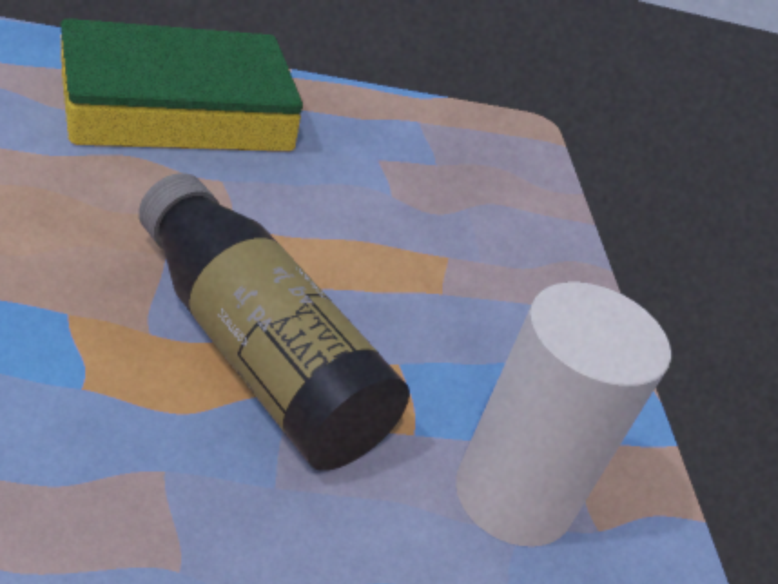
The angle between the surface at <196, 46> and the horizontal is 0 degrees.
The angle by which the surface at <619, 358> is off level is 0 degrees.
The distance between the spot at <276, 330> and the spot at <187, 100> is 6 inches.
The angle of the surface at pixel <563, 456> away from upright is 0 degrees.
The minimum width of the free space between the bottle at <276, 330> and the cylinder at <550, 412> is 1 inch.
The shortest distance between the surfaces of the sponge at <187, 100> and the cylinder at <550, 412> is 8 inches.
